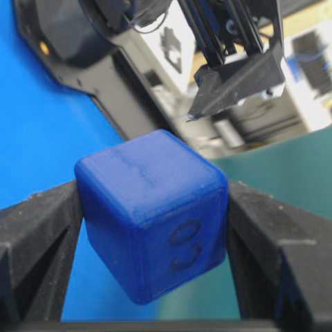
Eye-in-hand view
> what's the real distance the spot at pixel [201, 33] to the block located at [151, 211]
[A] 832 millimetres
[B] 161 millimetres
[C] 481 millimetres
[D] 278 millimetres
[D]
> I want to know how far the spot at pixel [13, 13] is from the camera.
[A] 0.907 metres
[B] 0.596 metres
[B]
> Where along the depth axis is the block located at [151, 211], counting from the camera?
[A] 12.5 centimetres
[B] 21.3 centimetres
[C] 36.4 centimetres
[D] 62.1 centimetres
[A]
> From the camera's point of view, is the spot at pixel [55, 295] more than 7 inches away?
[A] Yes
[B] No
[B]
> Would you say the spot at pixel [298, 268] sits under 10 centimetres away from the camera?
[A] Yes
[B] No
[A]
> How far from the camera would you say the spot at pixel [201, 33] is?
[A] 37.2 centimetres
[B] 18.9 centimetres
[A]
